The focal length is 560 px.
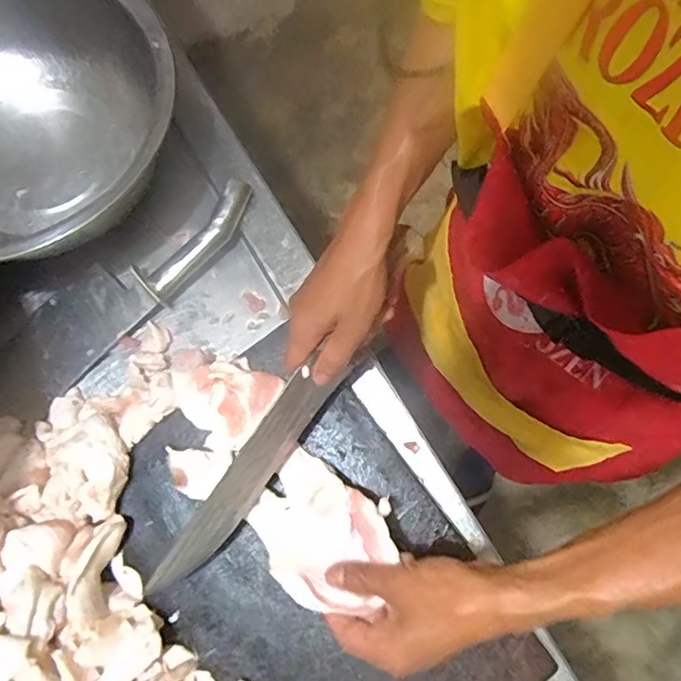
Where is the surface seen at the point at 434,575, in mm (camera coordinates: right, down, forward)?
(65, 160, 392)

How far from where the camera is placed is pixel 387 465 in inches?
20.06

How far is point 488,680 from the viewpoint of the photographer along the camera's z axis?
47.4cm

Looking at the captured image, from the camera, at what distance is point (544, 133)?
32.7cm

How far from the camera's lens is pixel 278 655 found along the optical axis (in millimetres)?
485

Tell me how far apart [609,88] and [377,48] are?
66.73 inches

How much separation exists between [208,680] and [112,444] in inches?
8.30

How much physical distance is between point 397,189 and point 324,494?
257 millimetres

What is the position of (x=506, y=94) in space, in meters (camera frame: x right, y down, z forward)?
(0.082, -0.122, 0.268)

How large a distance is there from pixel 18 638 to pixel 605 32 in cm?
52.7

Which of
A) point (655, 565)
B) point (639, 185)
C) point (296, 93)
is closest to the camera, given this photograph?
point (639, 185)

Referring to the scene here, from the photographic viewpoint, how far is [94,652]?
454 millimetres

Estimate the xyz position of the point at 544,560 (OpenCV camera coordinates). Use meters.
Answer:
(0.133, 0.143, 0.368)

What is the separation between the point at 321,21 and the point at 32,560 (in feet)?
6.040

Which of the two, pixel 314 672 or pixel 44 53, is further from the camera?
pixel 44 53

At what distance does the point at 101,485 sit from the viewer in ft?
1.614

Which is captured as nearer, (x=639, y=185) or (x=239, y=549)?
(x=639, y=185)

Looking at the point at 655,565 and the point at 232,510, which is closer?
the point at 655,565

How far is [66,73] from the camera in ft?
2.099

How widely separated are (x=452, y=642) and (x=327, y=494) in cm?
14.7

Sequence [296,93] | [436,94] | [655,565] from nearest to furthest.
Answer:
[655,565], [436,94], [296,93]

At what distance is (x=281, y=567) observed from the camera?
46.7cm

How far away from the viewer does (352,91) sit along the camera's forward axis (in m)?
1.629
